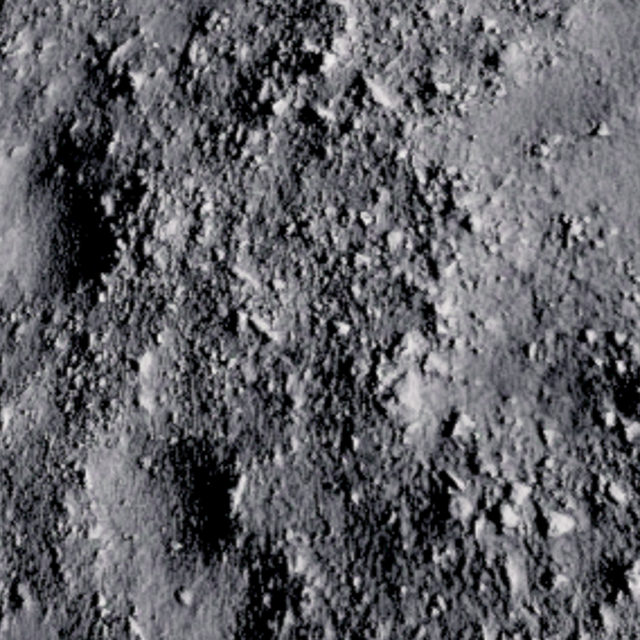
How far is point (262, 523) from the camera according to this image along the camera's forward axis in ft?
8.73

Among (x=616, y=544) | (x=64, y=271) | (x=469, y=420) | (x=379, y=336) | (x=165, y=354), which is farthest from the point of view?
(x=64, y=271)

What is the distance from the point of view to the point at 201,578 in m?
2.67

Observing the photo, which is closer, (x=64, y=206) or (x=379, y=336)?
(x=379, y=336)

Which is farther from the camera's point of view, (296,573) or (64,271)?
(64,271)

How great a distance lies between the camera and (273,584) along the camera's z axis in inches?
102

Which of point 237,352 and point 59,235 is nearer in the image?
point 237,352

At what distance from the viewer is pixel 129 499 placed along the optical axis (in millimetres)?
2841

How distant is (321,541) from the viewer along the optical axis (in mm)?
2584

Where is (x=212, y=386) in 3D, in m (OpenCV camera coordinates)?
(-0.43, 0.25, 2.87)

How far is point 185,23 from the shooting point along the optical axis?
3510 mm

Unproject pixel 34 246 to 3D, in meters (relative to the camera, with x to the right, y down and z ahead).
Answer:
(-1.42, -0.36, 3.39)

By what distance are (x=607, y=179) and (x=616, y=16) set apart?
0.69 metres

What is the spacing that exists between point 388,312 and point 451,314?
0.73 ft

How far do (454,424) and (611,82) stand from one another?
1371mm

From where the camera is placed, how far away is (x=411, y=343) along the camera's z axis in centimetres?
268

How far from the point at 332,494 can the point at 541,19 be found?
1.99 meters

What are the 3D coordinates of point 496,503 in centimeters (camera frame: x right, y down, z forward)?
(52, 54, 246)

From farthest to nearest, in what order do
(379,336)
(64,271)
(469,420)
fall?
(64,271) > (379,336) > (469,420)

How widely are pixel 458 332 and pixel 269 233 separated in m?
0.86

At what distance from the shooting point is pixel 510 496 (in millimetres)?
2454

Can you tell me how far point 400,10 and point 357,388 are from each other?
1673mm

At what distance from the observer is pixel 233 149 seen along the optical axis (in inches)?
125
